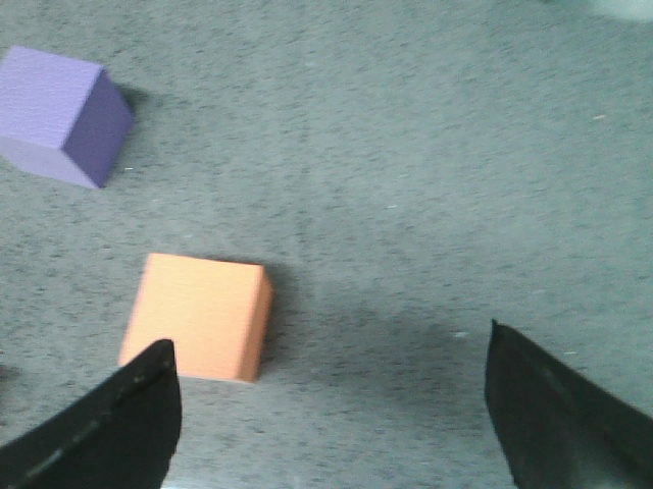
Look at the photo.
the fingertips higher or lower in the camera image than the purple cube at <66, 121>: lower
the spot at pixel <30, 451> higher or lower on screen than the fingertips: lower
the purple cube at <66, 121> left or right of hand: left
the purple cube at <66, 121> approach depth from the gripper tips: 20.0 cm
